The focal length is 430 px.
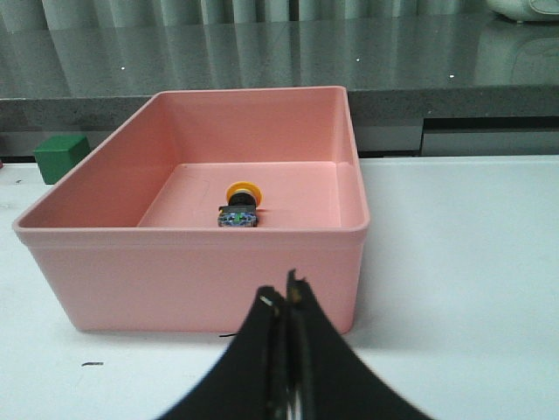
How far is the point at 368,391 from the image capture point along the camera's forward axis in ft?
0.22

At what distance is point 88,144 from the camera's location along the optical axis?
23.00 inches

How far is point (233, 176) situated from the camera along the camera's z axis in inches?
21.80

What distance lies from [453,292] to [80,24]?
1199 millimetres

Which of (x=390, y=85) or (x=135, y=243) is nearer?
(x=135, y=243)

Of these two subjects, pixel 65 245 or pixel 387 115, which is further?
pixel 387 115

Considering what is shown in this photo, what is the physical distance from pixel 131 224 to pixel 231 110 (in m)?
0.20

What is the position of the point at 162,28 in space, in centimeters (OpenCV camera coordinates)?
(-27.1, -40.7, 103.2)

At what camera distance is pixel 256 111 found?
549 millimetres

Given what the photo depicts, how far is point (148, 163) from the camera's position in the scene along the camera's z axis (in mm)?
500

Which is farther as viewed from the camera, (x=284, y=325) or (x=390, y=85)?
(x=390, y=85)

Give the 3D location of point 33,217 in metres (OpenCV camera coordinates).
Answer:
(-0.174, 0.013, 0.310)

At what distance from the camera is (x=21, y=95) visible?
1.976 feet

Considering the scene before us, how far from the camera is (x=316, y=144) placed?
22.22 inches

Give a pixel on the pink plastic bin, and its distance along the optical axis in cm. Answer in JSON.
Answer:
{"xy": [188, 232], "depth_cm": 27.7}

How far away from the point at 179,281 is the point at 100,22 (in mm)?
1103

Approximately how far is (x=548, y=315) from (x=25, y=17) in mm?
1343

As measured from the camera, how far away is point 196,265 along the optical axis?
0.959ft
